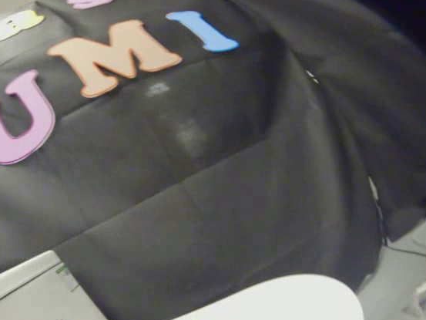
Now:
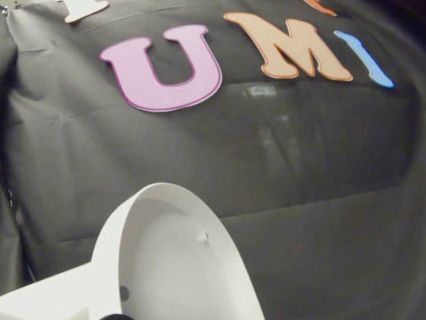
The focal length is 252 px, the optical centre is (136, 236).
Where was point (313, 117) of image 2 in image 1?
[142, 116]
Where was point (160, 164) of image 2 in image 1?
[28, 203]
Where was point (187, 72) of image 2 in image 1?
[28, 120]
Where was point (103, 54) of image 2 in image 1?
out of view
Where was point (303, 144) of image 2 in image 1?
[137, 145]
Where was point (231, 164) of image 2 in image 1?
[80, 186]
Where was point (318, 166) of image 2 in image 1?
[159, 160]
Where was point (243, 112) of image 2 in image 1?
[79, 136]
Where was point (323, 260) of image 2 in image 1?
[196, 239]
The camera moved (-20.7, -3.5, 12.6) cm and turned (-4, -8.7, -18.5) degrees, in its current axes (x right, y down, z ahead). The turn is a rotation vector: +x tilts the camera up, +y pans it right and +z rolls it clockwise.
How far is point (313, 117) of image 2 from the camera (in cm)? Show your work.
In image 1: (142, 116)
Lens distortion: too large to triangulate
Depth by eye ≈ 43.2 cm
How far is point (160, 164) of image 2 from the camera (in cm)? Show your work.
In image 1: (28, 203)
Lens distortion: too large to triangulate
Depth by eye ≈ 56.9 cm
